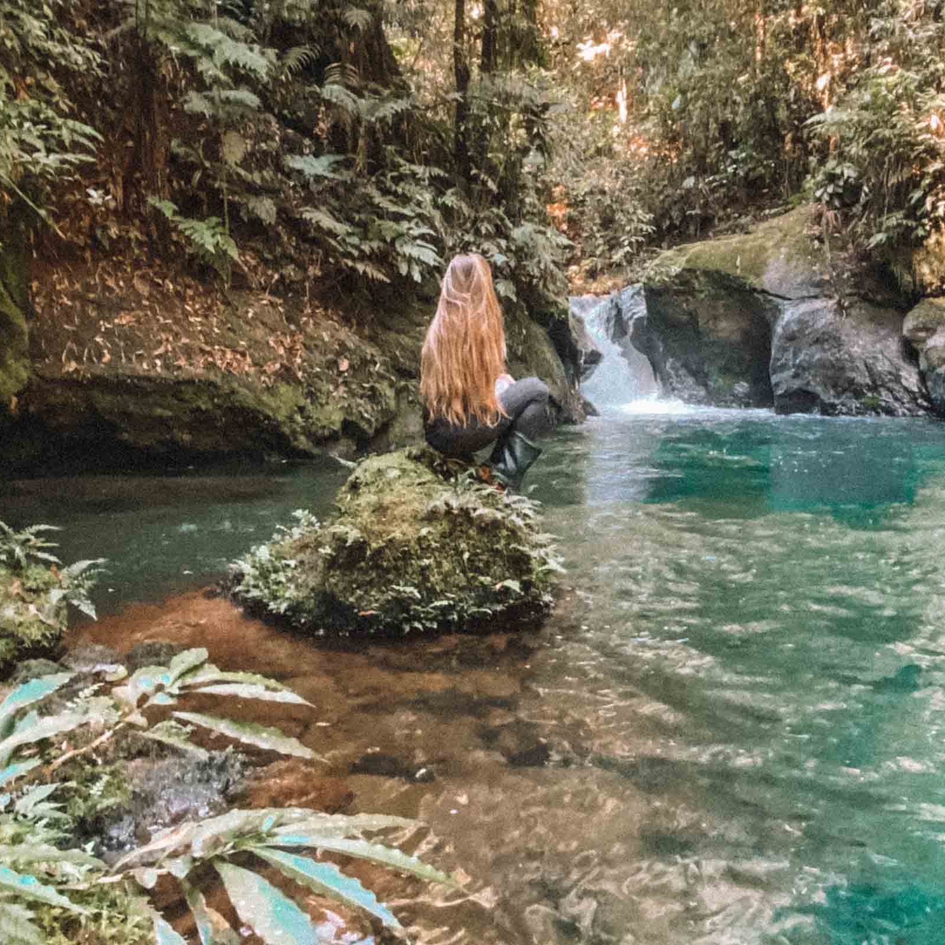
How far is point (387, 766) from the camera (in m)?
3.045
